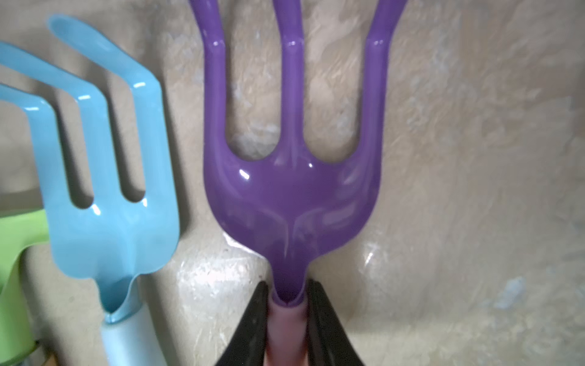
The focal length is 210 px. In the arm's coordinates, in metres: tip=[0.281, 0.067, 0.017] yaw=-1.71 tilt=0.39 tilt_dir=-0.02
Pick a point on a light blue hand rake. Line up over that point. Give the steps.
Light blue hand rake: pixel (114, 240)
Going straight down, the gripper lands at: (290, 299)
Gap right in the image ≈ -0.084 m
Gap up in the image ≈ 0.024 m
Image right, in the arm's axes = (cos(yaw), sin(yaw)) = (cos(-1.71), sin(-1.71)) = (-0.139, -0.990)
Image up, in the arm's axes = (-sin(yaw), cos(yaw)) = (0.990, -0.139)
Move = gap right × image right + gap up × image up = -0.084 × (-0.139, -0.990) + 0.024 × (0.990, -0.139) = (0.035, 0.080) m
New position = tip + move = (0.281, 0.067) + (0.035, 0.080) = (0.316, 0.147) m
Distance to move = √(0.035² + 0.080²) = 0.087 m
Lined up to begin with (within 0.02 m)? 0.087 ≥ 0.02, so no
